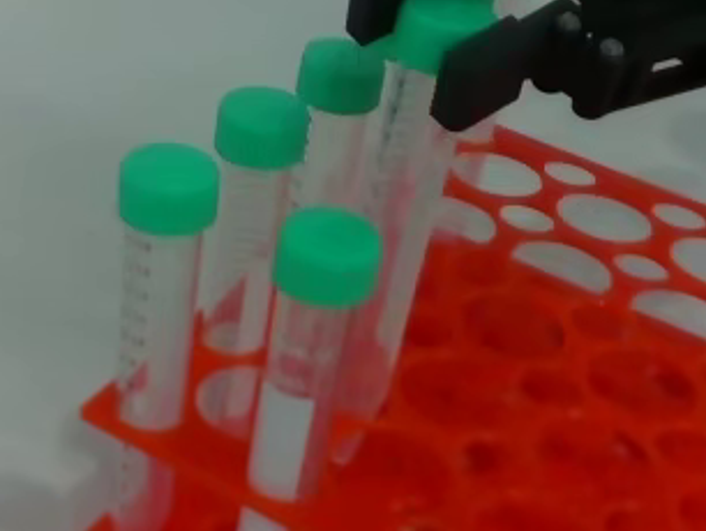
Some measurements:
**How much further away from here is the surface at x=485, y=298 than the surface at x=633, y=77 (millimeters)? Tell me briefly.**
82 millimetres.

**Which is the closer of the two, the surface at x=674, y=167 or the surface at x=72, y=315? Tell me briefly.**
Going with the surface at x=72, y=315.

**How far are the surface at x=674, y=167 and the surface at x=287, y=171 from each other (millimeters)? Answer in a sentence.**
The distance is about 289 millimetres.

